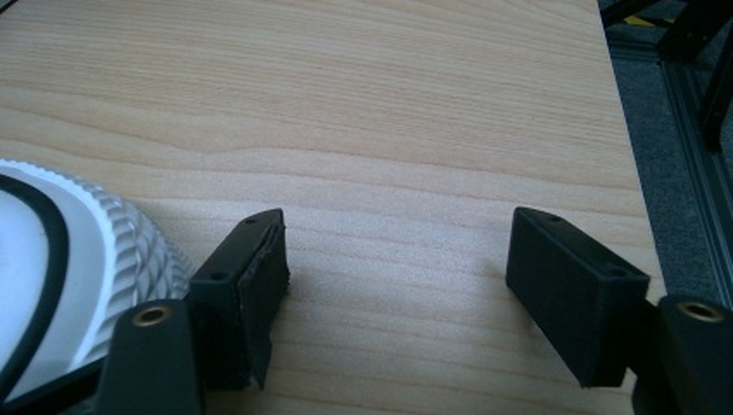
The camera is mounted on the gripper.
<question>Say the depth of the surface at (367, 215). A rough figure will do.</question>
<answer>That's 123 millimeters.</answer>
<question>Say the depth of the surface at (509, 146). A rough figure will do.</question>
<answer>That's 137 millimeters.</answer>
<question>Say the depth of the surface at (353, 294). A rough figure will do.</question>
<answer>That's 110 millimeters.</answer>
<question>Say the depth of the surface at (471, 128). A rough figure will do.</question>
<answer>That's 141 millimeters.</answer>
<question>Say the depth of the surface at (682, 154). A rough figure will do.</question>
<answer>That's 1003 millimeters.</answer>
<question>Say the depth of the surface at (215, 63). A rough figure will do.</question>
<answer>That's 158 millimeters.</answer>
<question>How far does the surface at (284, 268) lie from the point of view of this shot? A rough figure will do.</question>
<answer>Maybe 102 millimeters.</answer>
